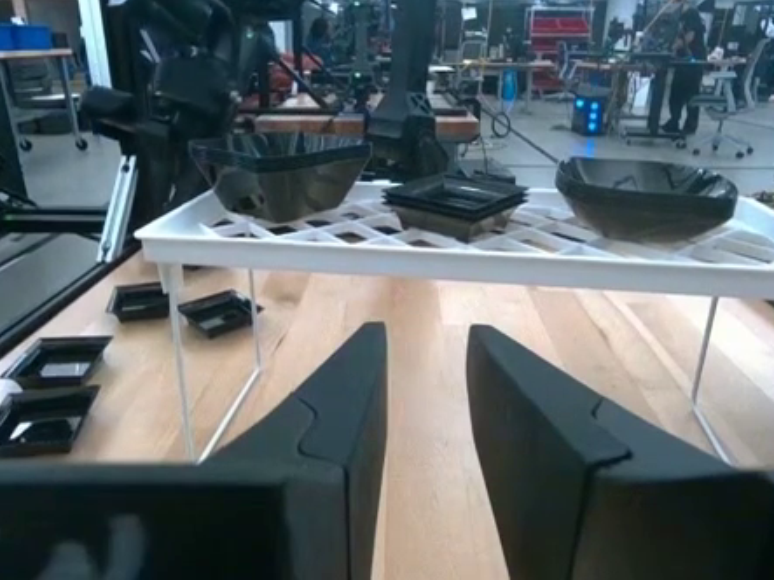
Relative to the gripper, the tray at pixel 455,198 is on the right.
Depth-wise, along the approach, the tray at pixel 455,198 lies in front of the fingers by 9.1 in.
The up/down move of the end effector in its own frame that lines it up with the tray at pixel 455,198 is 0.9 in down.
